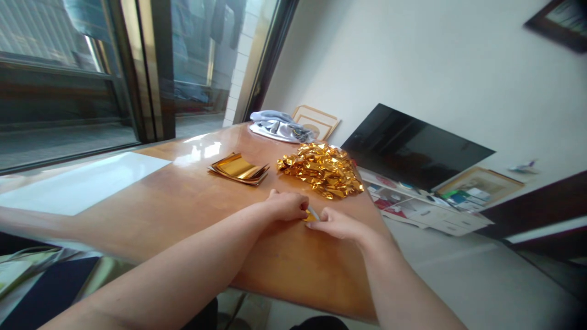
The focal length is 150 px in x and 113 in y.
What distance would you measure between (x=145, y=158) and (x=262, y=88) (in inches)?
46.93

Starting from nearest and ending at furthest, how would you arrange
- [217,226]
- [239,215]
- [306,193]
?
1. [217,226]
2. [239,215]
3. [306,193]

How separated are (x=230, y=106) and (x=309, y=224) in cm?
153.4

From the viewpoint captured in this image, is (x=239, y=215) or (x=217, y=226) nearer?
(x=217, y=226)

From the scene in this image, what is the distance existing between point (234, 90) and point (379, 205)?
2219 millimetres

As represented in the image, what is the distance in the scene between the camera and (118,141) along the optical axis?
4.165 ft

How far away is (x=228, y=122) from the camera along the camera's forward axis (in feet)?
4.839

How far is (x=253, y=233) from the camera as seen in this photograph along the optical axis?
0.234 metres

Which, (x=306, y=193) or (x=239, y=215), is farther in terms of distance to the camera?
(x=306, y=193)

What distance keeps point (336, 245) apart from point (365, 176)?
1446 millimetres

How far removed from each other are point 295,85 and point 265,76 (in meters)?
0.370

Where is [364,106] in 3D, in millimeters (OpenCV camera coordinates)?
(631, -753, 1324)

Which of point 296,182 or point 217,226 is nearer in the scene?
point 217,226

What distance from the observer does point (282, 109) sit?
5.240 feet

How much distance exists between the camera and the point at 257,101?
129.9cm

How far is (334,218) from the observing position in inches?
12.73

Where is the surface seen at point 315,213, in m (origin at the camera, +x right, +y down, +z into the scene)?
(0.058, 0.164, 0.405)

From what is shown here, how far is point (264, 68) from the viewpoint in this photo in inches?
43.07

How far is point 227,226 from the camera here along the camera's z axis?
220 mm

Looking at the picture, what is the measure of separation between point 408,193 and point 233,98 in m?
2.158

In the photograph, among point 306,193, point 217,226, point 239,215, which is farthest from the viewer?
point 306,193

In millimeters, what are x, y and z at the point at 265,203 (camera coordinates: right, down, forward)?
(-56, 87, 282)

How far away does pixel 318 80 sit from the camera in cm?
132.5
